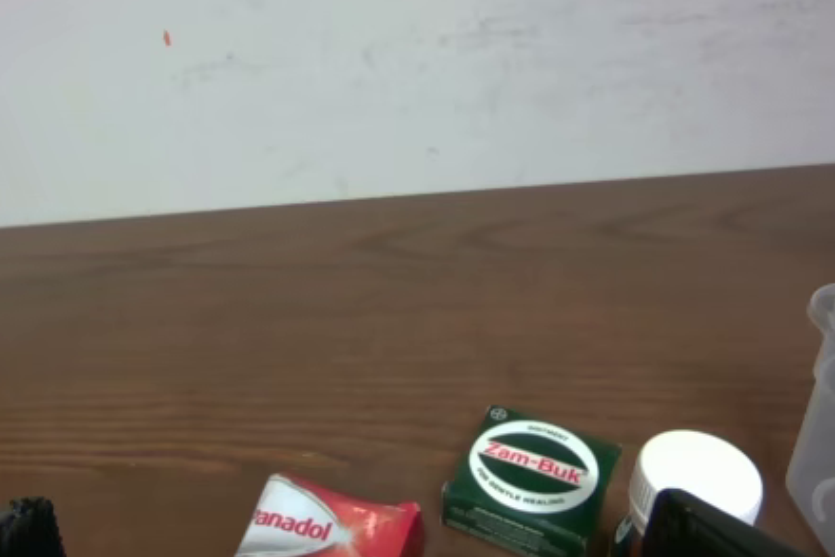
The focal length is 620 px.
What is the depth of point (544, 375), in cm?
36.6
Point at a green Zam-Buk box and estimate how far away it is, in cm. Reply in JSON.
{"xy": [525, 489], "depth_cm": 26.7}
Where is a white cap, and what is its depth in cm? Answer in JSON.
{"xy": [689, 460], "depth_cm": 16.5}
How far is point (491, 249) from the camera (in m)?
0.503
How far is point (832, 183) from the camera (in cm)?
53.3
